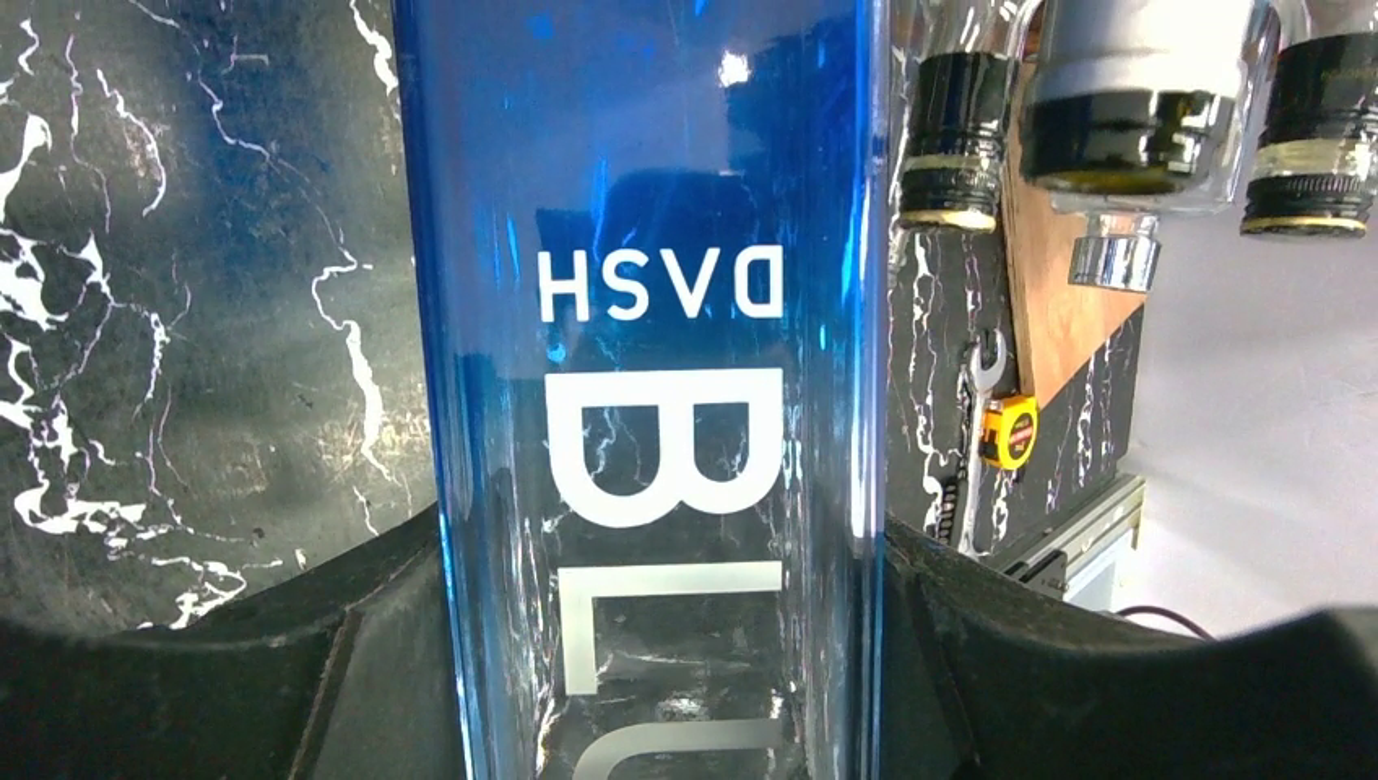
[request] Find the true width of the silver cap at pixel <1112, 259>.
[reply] 0.9 inches.
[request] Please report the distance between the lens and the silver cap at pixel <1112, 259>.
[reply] 11.9 inches.
